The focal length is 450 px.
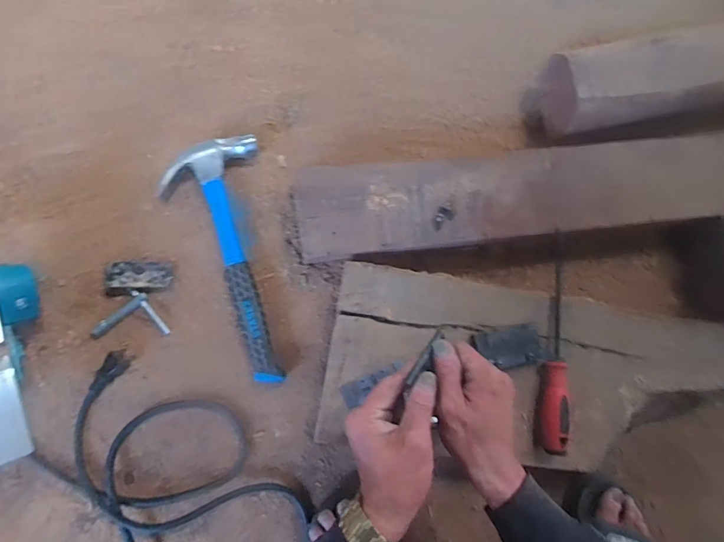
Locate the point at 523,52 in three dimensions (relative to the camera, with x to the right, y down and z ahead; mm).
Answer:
(240, -325, 665)

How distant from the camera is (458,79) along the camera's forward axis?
66.0 centimetres

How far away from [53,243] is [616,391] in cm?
72.3

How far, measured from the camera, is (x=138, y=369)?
559 mm

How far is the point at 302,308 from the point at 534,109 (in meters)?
0.446

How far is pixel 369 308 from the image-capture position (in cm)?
53.7

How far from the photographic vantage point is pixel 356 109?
0.638 metres

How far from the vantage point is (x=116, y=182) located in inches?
22.94

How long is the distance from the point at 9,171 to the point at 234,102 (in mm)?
295

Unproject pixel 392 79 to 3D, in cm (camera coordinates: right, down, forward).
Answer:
(4.4, -27.5, 64.3)

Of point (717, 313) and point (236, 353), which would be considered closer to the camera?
point (236, 353)

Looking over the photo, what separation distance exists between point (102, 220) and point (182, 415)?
0.884 feet

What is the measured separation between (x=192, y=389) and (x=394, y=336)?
0.264 meters

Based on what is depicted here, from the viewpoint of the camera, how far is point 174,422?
1.830 ft

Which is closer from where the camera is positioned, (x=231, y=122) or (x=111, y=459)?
(x=111, y=459)

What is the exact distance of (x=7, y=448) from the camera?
45.2cm

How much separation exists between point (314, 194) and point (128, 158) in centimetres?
25.5

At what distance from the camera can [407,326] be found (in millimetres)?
541

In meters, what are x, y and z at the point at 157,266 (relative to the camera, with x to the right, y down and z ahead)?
(-0.264, -0.006, 0.576)

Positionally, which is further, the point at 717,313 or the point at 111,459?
the point at 717,313

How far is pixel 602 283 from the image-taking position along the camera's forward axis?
0.650 meters
